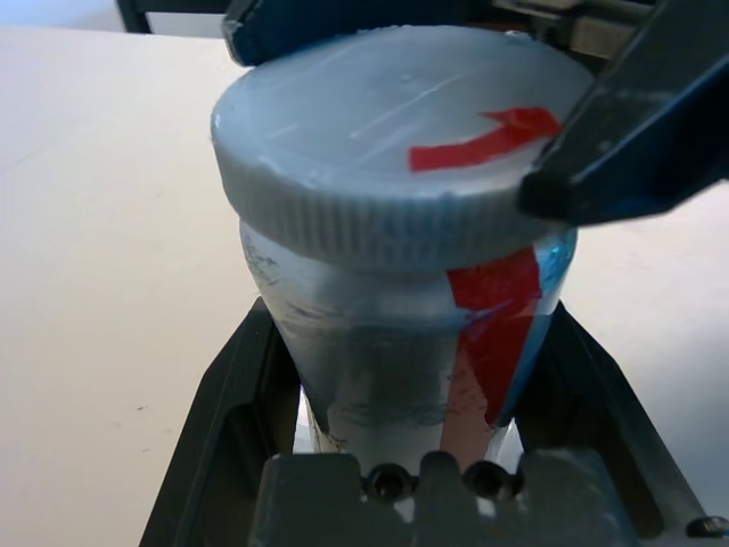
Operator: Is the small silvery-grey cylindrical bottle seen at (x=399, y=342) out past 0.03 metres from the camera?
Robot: Yes
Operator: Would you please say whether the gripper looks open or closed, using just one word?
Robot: Open
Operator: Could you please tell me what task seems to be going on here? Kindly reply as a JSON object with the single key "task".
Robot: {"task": "gripping or twisting the lid of a container"}
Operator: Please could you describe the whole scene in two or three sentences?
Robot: A close-up view shows a container with a ridged, pale round lid and red markings on its lid and side. Dark mechanical parts surround it, with finger-like pieces near the lid and a black structure around its lower part. A plain, light-coloured surface fills much of the background.
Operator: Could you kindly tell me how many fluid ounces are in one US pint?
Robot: 16 US fluid ounces
